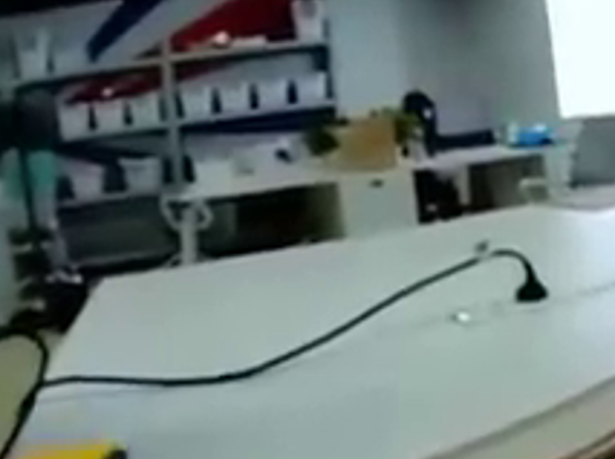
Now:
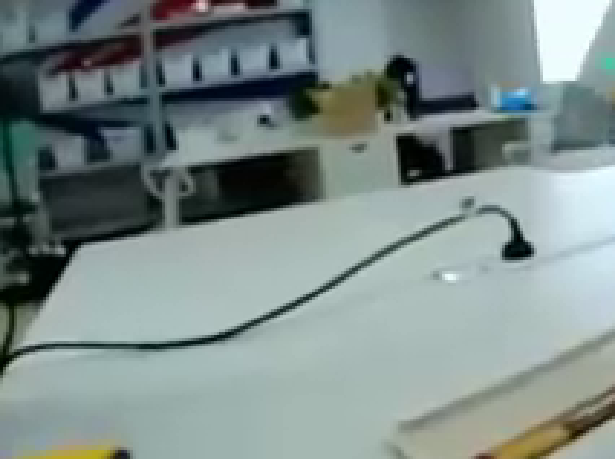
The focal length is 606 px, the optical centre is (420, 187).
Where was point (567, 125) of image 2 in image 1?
[584, 160]
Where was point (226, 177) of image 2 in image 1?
[244, 210]
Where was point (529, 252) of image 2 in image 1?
[543, 294]
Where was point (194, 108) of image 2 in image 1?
[213, 140]
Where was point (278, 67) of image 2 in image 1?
[296, 102]
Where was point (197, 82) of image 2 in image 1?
[216, 114]
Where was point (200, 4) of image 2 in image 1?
[219, 37]
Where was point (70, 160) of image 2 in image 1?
[89, 189]
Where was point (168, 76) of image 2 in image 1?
[187, 108]
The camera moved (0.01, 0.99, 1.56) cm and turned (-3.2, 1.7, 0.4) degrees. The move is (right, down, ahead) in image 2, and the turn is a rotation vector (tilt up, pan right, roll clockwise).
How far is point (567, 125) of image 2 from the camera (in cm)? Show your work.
Match in image 1: (584, 160)
Lens distortion: small
With the camera's turn undone = (584, 160) rotated by (3.2, -1.7, -0.4) degrees = (565, 125)
Shift in x = 565 − 567 = -2 px, too small to triangulate
Depth ≈ 332.2 cm
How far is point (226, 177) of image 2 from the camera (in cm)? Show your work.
Match in image 1: (244, 210)
Lens distortion: too large to triangulate
Depth ≈ 371.7 cm
